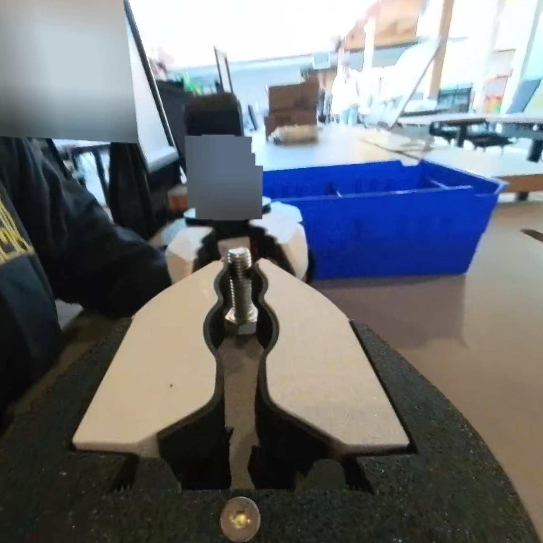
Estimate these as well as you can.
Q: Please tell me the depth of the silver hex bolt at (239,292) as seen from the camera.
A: 5.4 in
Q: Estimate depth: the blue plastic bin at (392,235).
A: 15.0 in
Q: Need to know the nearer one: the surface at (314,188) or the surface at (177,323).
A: the surface at (177,323)
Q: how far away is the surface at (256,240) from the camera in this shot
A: 8.8 in
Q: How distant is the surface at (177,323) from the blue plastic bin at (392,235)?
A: 13.2 in
